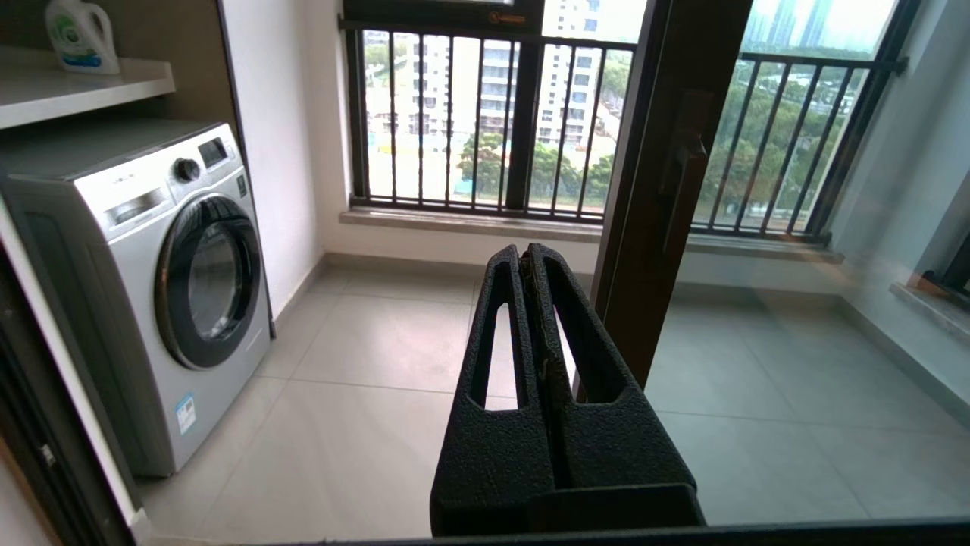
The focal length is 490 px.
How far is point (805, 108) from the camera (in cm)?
206.4
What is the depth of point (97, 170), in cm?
101.7
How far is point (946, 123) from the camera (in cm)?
191.1
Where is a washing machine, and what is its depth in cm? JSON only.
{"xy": [129, 196], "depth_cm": 107.1}
